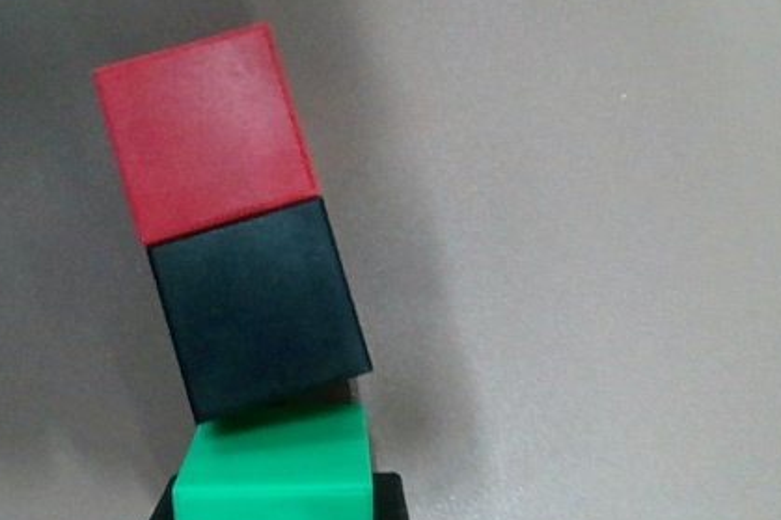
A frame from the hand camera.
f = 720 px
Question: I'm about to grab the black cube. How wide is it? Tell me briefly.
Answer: Close to 1.3 inches.

